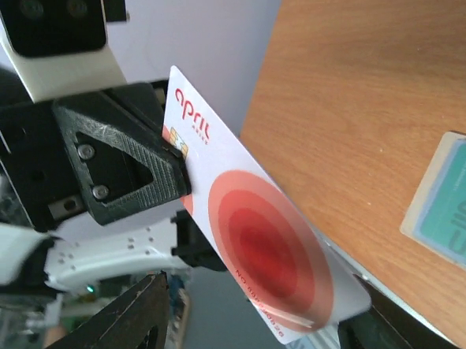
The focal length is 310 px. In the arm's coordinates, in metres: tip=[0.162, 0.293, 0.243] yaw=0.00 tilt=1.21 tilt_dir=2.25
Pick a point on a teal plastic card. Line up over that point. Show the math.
Teal plastic card: at (463, 220)
Going straight down, the gripper lands at: (263, 290)
Offset right in the image ≈ -0.039 m (as if seen from straight overhead; perspective puts the point's pixel right of the landing spot)
Offset up in the image ≈ 0.059 m
Image right, in the arm's axes = (cos(yaw), sin(yaw)) = (cos(0.00), sin(0.00)) = (1.000, 0.000)
Image up, in the arm's axes = (-sin(yaw), cos(yaw)) = (0.000, 1.000)
Move = offset right × image right + offset up × image up = -0.039 × (1.000, 0.000) + 0.059 × (0.000, 1.000) = (-0.039, 0.059) m
Target = tip + move = (0.162, 0.293) + (-0.039, 0.059) = (0.123, 0.352) m
Distance to move = √((-0.039)² + 0.059²) = 0.071 m
Already lined up (within 0.02 m)? 0.071 ≥ 0.02, so no
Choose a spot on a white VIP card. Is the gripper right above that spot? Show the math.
White VIP card: at (293, 279)
Going straight down, the gripper lands at: (263, 290)
Offset right in the image ≈ 0.015 m
Offset up in the image ≈ 0.003 m
Image right, in the arm's axes = (cos(yaw), sin(yaw)) = (cos(0.00), sin(0.00)) = (1.000, 0.000)
Image up, in the arm's axes = (-sin(yaw), cos(yaw)) = (0.000, 1.000)
Move = offset right × image right + offset up × image up = 0.015 × (1.000, 0.000) + 0.003 × (0.000, 1.000) = (0.015, 0.003) m
Target = tip + move = (0.162, 0.293) + (0.015, 0.003) = (0.177, 0.296) m
Distance to move = √(0.015² + 0.003²) = 0.015 m
Lined up (within 0.02 m)? 0.015 < 0.02, so yes
